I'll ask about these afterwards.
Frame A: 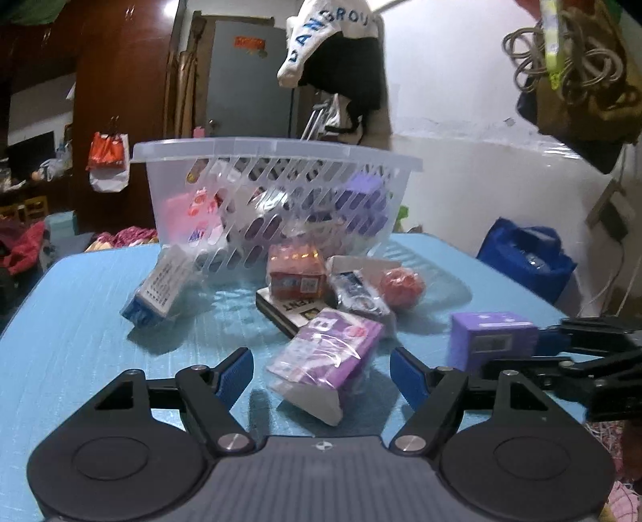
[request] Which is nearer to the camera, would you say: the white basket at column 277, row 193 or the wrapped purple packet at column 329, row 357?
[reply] The wrapped purple packet
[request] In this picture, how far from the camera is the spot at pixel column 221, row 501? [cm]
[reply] 4.5 cm
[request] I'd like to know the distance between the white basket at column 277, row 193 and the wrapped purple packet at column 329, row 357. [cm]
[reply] 15.5 cm
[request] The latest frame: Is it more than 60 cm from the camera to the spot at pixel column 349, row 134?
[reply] Yes
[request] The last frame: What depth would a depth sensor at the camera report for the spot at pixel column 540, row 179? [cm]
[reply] 58.0 cm
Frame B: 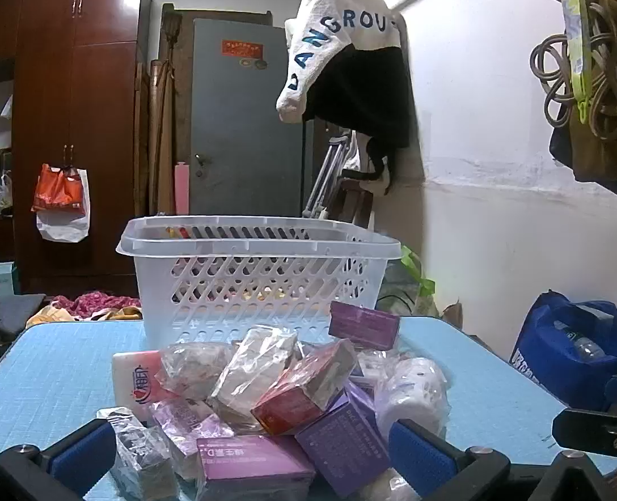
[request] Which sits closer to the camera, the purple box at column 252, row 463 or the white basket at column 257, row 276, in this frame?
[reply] The purple box
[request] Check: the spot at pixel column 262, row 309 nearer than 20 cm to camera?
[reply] No
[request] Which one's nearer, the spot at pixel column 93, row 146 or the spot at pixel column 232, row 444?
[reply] The spot at pixel column 232, row 444
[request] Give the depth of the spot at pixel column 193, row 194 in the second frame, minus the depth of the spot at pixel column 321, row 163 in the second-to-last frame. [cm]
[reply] 239.3 cm
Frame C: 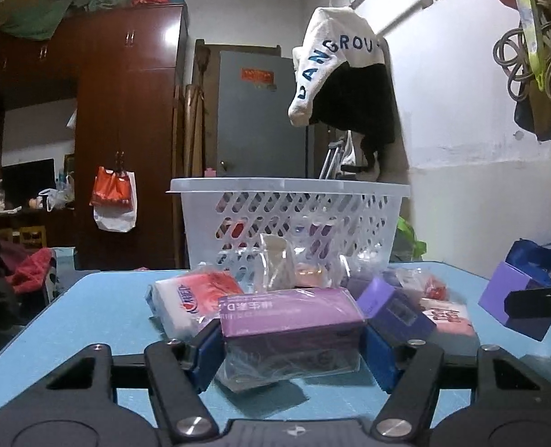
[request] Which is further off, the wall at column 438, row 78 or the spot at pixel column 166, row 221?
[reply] The spot at pixel column 166, row 221
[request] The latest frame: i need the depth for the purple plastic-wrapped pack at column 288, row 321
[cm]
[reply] 13.0 cm
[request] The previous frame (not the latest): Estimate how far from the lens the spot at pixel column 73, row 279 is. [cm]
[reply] 219.4 cm
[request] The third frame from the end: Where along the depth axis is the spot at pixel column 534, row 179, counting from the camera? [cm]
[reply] 59.6 cm
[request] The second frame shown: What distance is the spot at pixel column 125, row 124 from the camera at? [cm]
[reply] 216.9 cm
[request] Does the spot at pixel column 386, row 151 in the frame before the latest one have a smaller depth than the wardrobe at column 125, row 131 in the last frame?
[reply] Yes
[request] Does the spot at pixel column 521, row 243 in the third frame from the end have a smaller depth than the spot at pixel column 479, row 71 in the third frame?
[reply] Yes
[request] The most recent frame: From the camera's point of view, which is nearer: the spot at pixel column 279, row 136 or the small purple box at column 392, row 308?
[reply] The small purple box at column 392, row 308
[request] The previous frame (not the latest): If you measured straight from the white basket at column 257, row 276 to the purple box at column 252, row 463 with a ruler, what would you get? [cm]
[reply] 20.6 cm
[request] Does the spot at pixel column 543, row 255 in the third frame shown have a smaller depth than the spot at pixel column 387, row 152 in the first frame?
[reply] No
